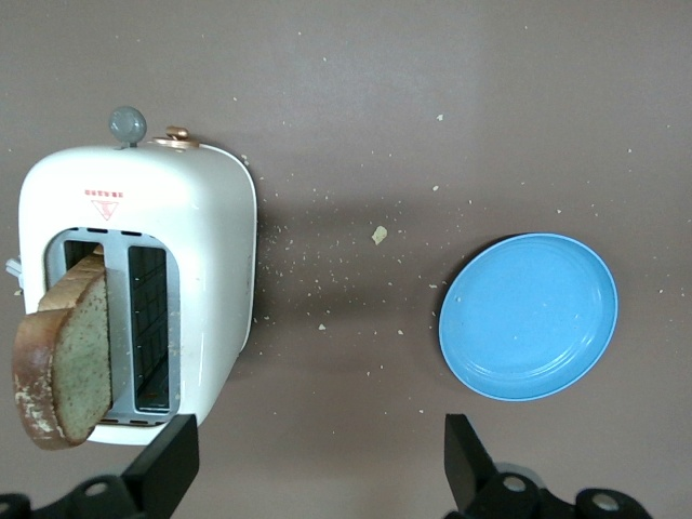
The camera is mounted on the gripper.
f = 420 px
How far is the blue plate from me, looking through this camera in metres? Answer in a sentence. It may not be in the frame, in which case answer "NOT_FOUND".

The blue plate has a depth from the camera of 0.474 meters.

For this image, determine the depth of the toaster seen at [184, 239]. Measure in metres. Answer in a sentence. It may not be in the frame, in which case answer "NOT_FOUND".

From the viewpoint of this photo, the toaster seen at [184, 239] is 0.274 meters away.

